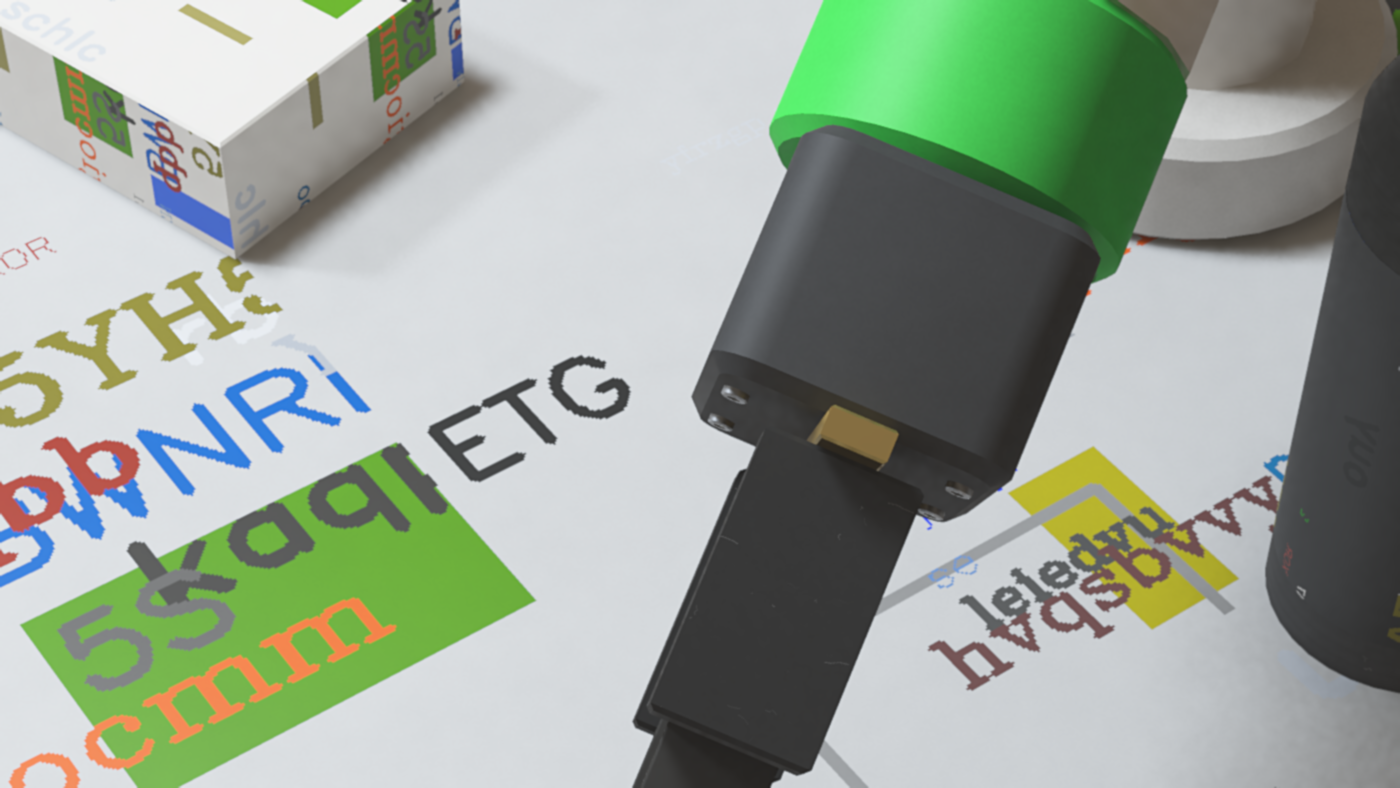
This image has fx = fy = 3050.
The picture puts the point at (367,506) at a depth of 74.3 centimetres.
The picture puts the point at (144,134) at a depth of 79.6 centimetres.
The picture puts the point at (715,660) at a depth of 50.8 centimetres.
The picture puts the point at (346,103) at a depth of 81.3 centimetres.
